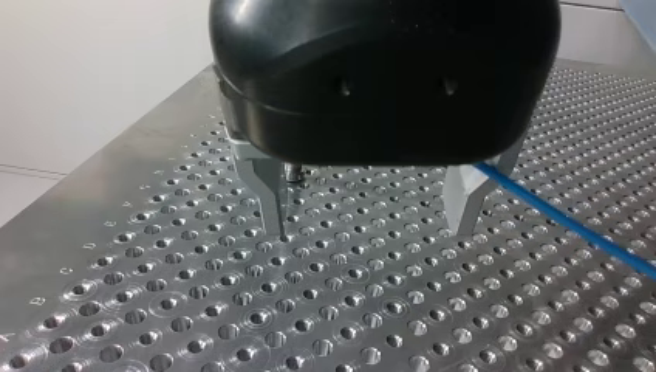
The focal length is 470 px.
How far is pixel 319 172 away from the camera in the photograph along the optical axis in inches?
12.82

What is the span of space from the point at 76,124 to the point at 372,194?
136.3cm

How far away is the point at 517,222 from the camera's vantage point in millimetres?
297

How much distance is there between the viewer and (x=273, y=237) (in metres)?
0.257

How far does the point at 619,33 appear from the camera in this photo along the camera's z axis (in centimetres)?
102.5

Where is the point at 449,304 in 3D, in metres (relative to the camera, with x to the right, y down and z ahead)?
(0.056, 0.050, 0.227)

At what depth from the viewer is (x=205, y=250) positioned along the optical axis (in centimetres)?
24.5

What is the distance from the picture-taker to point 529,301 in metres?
0.235

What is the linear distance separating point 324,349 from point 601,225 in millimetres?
213

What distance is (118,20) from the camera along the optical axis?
4.009ft

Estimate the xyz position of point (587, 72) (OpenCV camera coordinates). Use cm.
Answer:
(35.2, -17.8, 65.5)

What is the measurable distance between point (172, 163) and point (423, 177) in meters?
0.174

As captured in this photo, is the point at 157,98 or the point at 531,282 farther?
the point at 157,98

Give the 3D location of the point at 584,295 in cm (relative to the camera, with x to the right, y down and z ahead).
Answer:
(12.9, 4.9, 24.3)

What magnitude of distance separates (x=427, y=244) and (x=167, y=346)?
5.80 inches

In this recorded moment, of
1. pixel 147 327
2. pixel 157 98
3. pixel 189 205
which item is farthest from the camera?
pixel 157 98

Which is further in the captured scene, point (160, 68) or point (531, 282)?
point (160, 68)

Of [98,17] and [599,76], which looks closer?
[599,76]

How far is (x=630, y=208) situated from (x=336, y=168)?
0.679 feet

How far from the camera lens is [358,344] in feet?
0.654

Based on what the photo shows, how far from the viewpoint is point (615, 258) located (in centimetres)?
27.6

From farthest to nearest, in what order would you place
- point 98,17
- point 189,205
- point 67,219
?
point 98,17 > point 189,205 > point 67,219

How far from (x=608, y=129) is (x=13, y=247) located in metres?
0.496
